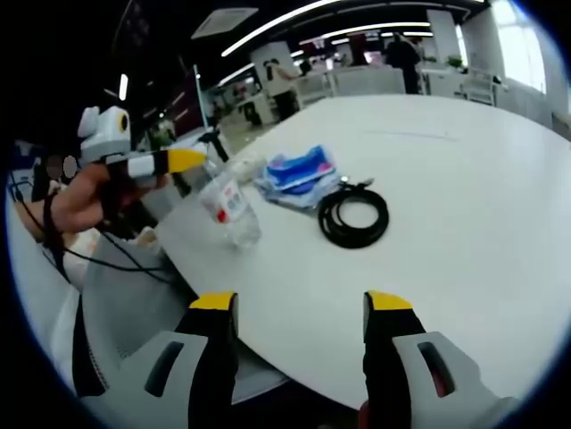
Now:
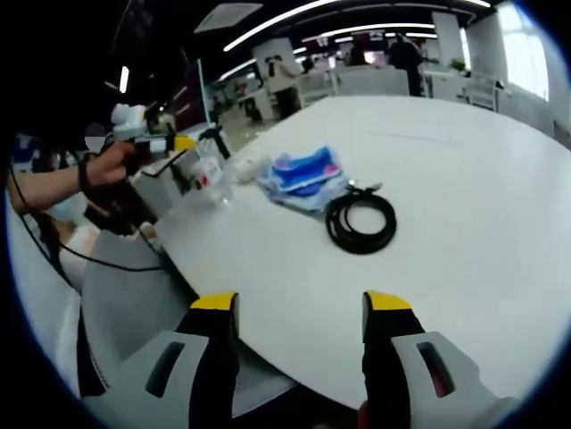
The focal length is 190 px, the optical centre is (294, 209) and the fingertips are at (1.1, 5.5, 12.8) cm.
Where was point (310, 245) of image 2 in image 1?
[304, 242]
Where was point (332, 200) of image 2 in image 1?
[324, 197]
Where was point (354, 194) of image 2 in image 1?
[346, 190]
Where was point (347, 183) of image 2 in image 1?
[339, 180]
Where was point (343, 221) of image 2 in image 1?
[336, 217]
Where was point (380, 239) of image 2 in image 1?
[372, 232]
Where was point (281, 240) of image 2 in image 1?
[276, 238]
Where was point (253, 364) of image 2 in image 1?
[249, 360]
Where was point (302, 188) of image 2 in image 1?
[297, 186]
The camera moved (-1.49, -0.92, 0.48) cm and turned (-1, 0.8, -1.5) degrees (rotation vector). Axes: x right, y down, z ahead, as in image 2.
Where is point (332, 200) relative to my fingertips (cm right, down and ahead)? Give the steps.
In image 1: (324, 197)
Lens distortion: small
With the camera's turn undone = (324, 197) rotated by (1, -0.8, 1.5) degrees = (322, 194)
Parallax in x = 322 - 332 = -10 px
Pixels from centre = 322 - 294 = 28 px
Depth = (focal length · move right - pixels from centre · move ahead) / parallax = (190 · (-1.49) - 28 · 0.48) / (-10) = (-283.1 - 13.44) / (-10) = -296.54 / (-10) = 29.7 cm
Right of the camera = (x - centre x) · depth / focal length = (332 - 294) · 29.7 / 190 = 5.9 cm
Down from the camera = (y - centre y) · depth / focal length = (200 - 209) · 29.7 / 190 = -1.4 cm
From the fingertips = (right, down, depth) - fingertips = (5.9, -1.4, 29.7) - (1.1, 5.5, 12.8) = (4.8, -6.9, 16.9) cm
Is that point where the fingertips would close? no
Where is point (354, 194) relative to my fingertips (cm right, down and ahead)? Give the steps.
In image 1: (346, 190)
Lens distortion: small
With the camera's turn undone = (346, 190) rotated by (1, -0.8, 1.5) degrees = (344, 188)
Parallax in x = 344 - 354 = -10 px
Pixels from centre = 344 - 294 = 50 px
Depth = (focal length · move right - pixels from centre · move ahead) / parallax = (190 · (-1.49) - 50 · 0.48) / (-10) = (-283.1 - 24) / (-10) = -307.1 / (-10) = 30.7 cm
Right of the camera ≈ 10.0 cm
Down from the camera ≈ -2.5 cm
From the fingertips = (right, down, depth) - fingertips = (10.0, -2.5, 30.7) - (1.1, 5.5, 12.8) = (8.9, -8.0, 17.9) cm
Is that point where the fingertips would close? no
